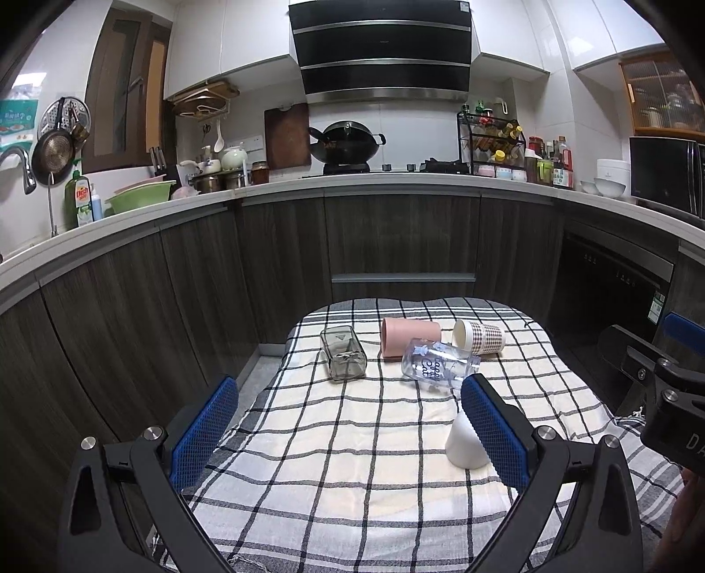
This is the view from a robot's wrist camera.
I want to know how far the spot at pixel (x=413, y=515) is from the checked cloth located at (x=353, y=441). A rough figure will do. Don't use digits. Answer: Five inches.
If you measured straight from the spot at pixel (x=276, y=339) to the spot at pixel (x=431, y=507) with a ruler, what would you get? A rough figure will do. Don't use digits. Answer: Forty-four inches.
Which is at a greater distance from the camera, the spot at pixel (x=128, y=216) or the checked cloth located at (x=353, y=441)? Answer: The spot at pixel (x=128, y=216).
Compute the depth of the spot at pixel (x=276, y=339) in camera coordinates. A rough figure will do. Don't use digits. Answer: Fifty inches.
From where this photo was taken, how far away is the spot at pixel (x=456, y=210)? A rough figure will do. Don't use digits. Answer: Thirty-seven inches.
